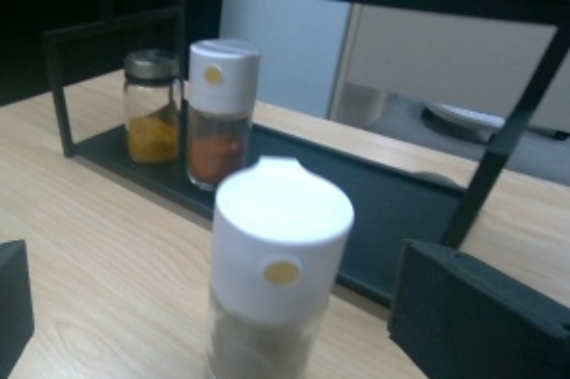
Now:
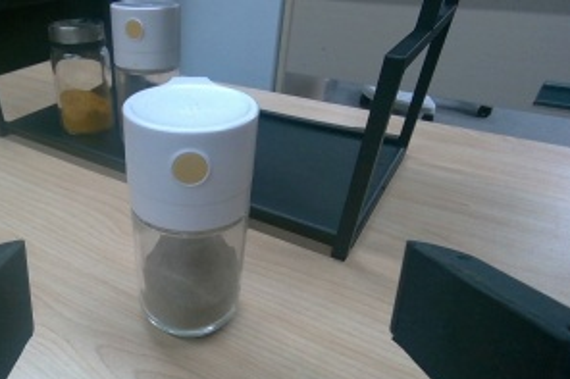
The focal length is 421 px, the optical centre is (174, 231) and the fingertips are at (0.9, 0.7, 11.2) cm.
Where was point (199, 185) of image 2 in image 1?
[286, 287]
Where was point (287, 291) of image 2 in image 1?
[352, 363]
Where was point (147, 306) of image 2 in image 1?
[212, 370]
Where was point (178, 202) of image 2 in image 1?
[262, 298]
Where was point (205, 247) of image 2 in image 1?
[281, 335]
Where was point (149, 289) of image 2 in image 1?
[218, 357]
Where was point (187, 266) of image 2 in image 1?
[262, 347]
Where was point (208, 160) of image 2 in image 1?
[300, 268]
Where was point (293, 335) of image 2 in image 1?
out of view
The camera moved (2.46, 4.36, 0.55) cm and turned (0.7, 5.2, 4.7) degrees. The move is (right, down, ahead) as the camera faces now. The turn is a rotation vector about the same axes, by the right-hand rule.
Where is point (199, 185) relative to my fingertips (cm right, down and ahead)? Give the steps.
Same point in image 1: (286, 287)
Lens distortion: small
With the camera's turn undone = (286, 287) rotated by (-0.7, -5.2, -4.7) degrees = (250, 283)
Shift in y = 283 - 185 = 98 px
Pixels from centre = 283 - 231 = 52 px
Depth = (focal length · move down - pixels from centre · move ahead) / shift = (421 · 4.36 - 52 · 0.55) / 98 = (1835.56 - 28.6) / 98 = 1806.96 / 98 = 18.4 cm
Right of the camera = (x - centre x) · depth / focal length = (199 - 174) · 18.4 / 421 = 1.1 cm
Down from the camera = (y - centre y) · depth / focal length = (185 - 231) · 18.4 / 421 = -2.0 cm
From the fingertips = (right, down, depth) - fingertips = (1.1, -2.0, 18.4) - (0.9, 0.7, 11.2) = (0.2, -2.7, 7.2) cm
Between the fingers? no
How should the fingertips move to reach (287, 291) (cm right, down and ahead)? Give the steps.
Same point in image 1: (352, 363)
Lens distortion: small
With the camera's turn undone = (352, 363) rotated by (-0.7, -5.2, -4.7) degrees = (319, 351)
Shift in y = 351 - 291 = 60 px
Pixels from centre = 351 - 231 = 120 px
Depth = (focal length · move down - pixels from centre · move ahead) / shift = (421 · 4.36 - 120 · 0.55) / 60 = (1835.56 - 66) / 60 = 1769.56 / 60 = 29.5 cm
Right of the camera = (x - centre x) · depth / focal length = (287 - 174) · 29.5 / 421 = 7.9 cm
Down from the camera = (y - centre y) · depth / focal length = (291 - 231) · 29.5 / 421 = 4.2 cm
From the fingertips = (right, down, depth) - fingertips = (7.9, 4.2, 29.5) - (0.9, 0.7, 11.2) = (7.0, 3.5, 18.3) cm
Between the fingers? no
